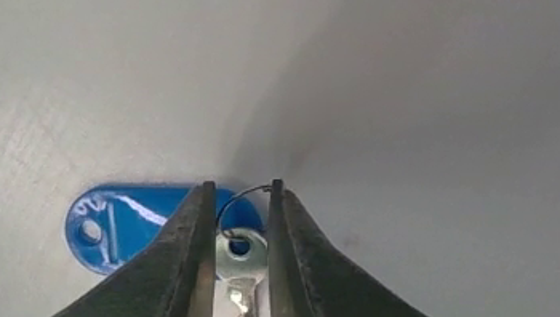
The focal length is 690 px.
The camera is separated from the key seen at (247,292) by 17 centimeters.
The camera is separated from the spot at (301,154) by 16 centimeters.
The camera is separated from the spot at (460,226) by 16 centimeters.
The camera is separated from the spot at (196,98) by 16 centimeters.
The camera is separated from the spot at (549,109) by 15 centimeters.
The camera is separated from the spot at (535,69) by 15 centimeters.
